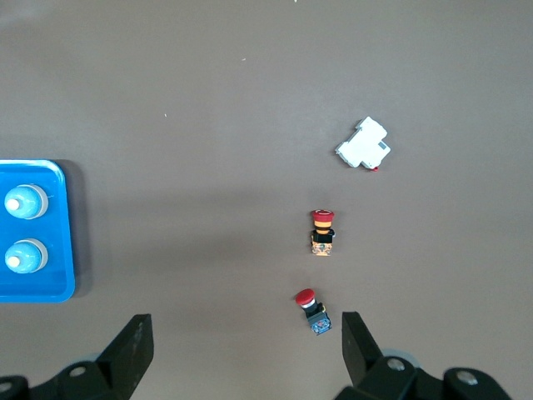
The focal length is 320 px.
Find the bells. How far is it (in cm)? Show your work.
Position in the image: (23, 202)
Edges: (26, 184), (26, 219)
Size in pixels = 219 - 184 = 35 px
Physical size ≈ 6.2 cm
Depth = focal length × physical size / size in pixels = 320 × 6.2 / 35 = 56.7 cm
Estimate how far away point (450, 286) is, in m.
0.594
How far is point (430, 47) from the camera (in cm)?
53.4
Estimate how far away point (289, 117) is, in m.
0.559
